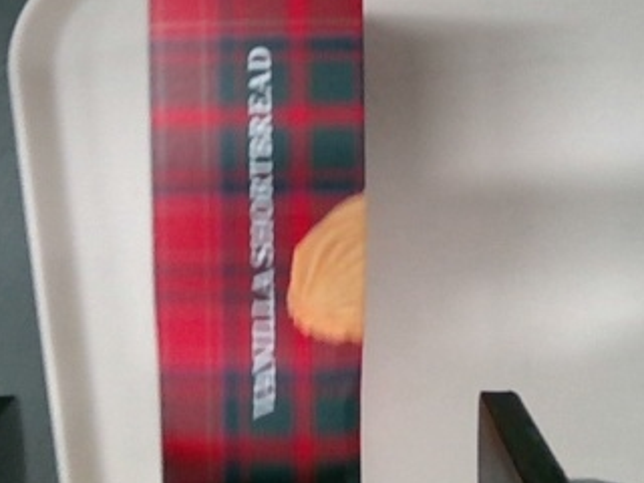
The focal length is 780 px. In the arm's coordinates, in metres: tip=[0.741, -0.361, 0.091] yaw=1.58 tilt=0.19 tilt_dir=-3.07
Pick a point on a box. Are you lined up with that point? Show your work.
Box: pixel (256, 260)
Going straight down, the gripper lands at: (245, 399)
Offset right in the picture ~ 0.004 m
Offset up in the picture ~ 0.031 m
Picture right, in the arm's axes = (cos(yaw), sin(yaw)) = (cos(1.58), sin(1.58)) = (-0.009, 1.000)
Picture up, in the arm's axes = (-sin(yaw), cos(yaw)) = (-1.000, -0.009)
Move = offset right * picture right + offset up * picture up = 0.004 * (-0.009, 1.000) + 0.031 * (-1.000, -0.009) = (-0.031, 0.004) m
Target = tip + move = (0.741, -0.361) + (-0.031, 0.004) = (0.710, -0.357) m
Distance to move = sqrt((-0.031)**2 + 0.004**2) = 0.031 m
Lined up (within 0.02 m)? 0.031 >= 0.02, so no
